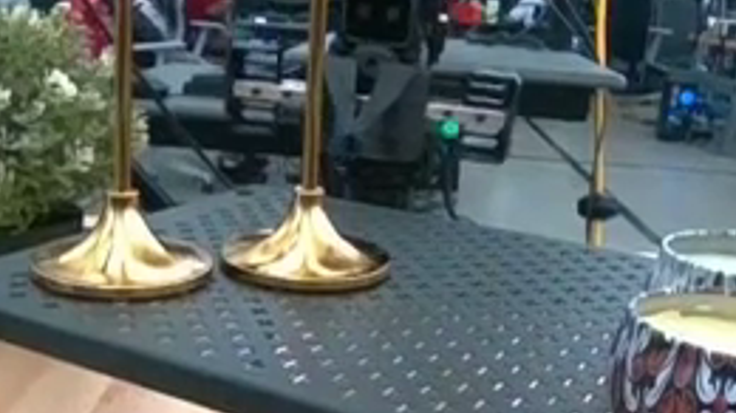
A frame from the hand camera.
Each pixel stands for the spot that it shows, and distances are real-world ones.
Q: How far is the spot at pixel (423, 21) to the spot at pixel (476, 91)? A rough figure will do.
A: 6 cm.
Q: Estimate how far from the lens the spot at pixel (476, 91) is. A rough figure will do.
A: 59 cm.
Q: Is the spot at pixel (723, 4) nearer to the camera than the spot at pixel (46, 213), or the other way round?
A: The spot at pixel (46, 213).
Q: Give me the range from the camera to the spot at pixel (723, 207). A rough figure will do.
A: 477 cm.
